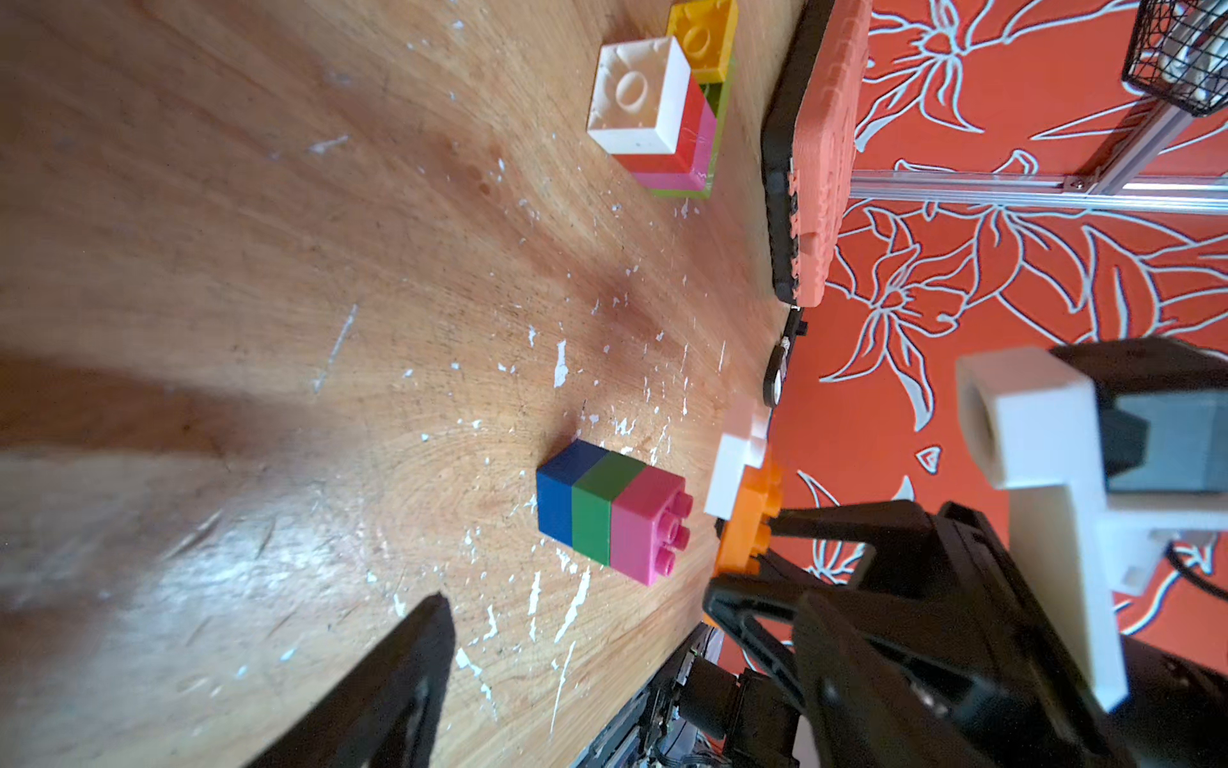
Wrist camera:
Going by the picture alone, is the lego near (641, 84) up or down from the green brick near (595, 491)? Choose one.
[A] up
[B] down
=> A
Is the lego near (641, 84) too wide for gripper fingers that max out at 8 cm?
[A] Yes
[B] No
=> B
